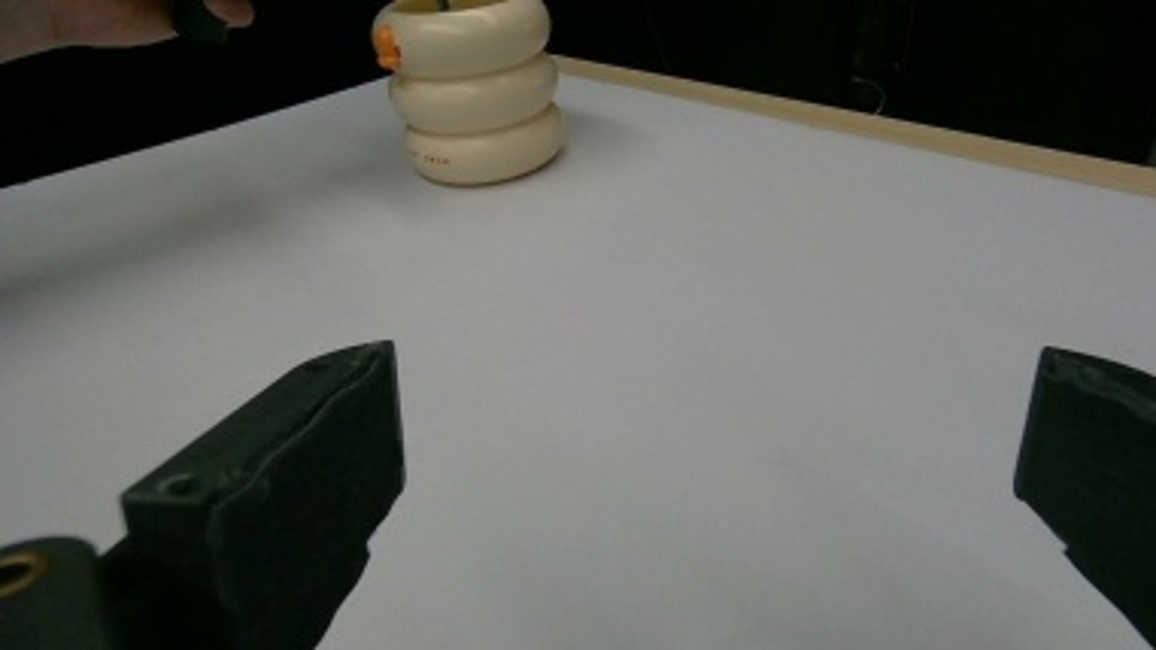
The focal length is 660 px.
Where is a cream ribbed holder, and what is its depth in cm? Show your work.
Pixel: (465, 62)
Opposite edges: (389, 99), (556, 71)
Apparent span = √((556 - 389)² + (99 - 71)²) = 169 px
Actual span ≈ 9.9 cm
Distance from the camera = focal length · actual span / apparent span = 660 · 9.9 / 169 = 38.7 cm
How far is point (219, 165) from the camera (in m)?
0.476
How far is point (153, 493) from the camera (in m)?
0.056
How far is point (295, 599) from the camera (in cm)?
6.5
